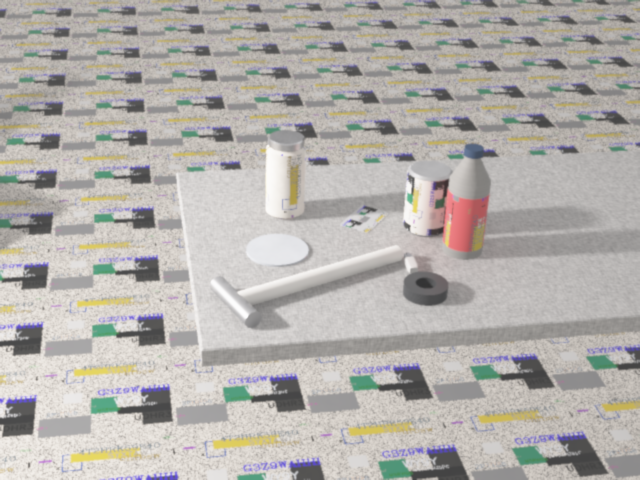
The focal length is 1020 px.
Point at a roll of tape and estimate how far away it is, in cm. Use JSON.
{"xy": [422, 294], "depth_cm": 151.6}
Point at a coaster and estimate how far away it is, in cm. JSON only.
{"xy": [277, 250], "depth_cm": 164.5}
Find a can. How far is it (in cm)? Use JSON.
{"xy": [426, 198], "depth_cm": 166.9}
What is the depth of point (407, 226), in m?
1.72
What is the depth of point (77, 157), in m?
3.79
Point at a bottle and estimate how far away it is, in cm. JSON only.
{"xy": [467, 206], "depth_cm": 160.0}
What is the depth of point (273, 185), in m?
1.71
